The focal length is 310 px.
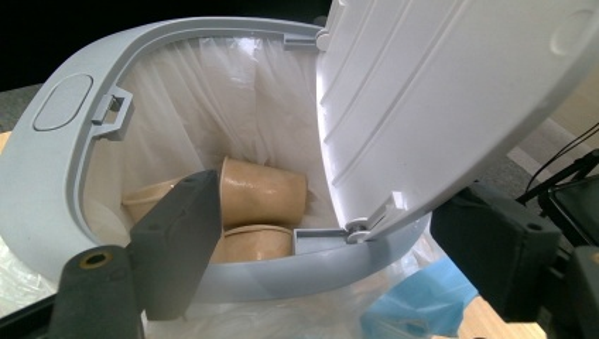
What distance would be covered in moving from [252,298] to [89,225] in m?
0.076

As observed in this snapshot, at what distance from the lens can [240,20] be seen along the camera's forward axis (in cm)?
21.1

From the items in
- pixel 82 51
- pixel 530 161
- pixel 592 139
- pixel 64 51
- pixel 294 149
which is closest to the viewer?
pixel 82 51

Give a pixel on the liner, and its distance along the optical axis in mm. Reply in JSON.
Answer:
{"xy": [205, 106], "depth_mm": 249}

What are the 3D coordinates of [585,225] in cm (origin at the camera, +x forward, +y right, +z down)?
(74.8, 70.6, 13.5)

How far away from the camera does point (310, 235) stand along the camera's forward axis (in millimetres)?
127

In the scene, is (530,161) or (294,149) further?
(530,161)

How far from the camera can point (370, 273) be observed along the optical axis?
0.121 m

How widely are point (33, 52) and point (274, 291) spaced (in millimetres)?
1567

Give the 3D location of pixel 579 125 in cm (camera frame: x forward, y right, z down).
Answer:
(116.5, 107.8, -17.4)

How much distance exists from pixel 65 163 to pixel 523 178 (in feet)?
5.516

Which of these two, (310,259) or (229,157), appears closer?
(310,259)

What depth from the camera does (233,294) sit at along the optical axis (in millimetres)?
113

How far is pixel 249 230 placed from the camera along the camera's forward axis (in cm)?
26.8

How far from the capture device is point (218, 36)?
0.701 ft

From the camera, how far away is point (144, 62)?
196mm

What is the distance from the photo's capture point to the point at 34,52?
1.189m

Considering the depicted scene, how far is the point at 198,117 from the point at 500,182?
58.66 inches
